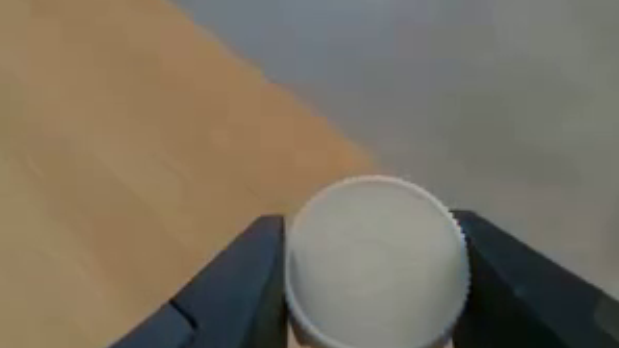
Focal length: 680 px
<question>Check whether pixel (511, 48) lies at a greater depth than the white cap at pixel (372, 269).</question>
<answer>Yes</answer>
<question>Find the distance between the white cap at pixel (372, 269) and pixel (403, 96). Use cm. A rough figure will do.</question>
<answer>144cm</answer>
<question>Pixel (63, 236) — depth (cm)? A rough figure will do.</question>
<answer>21cm</answer>
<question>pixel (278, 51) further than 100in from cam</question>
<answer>No</answer>
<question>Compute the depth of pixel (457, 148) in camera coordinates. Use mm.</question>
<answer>1440mm</answer>
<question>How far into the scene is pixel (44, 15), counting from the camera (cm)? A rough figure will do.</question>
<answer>25cm</answer>
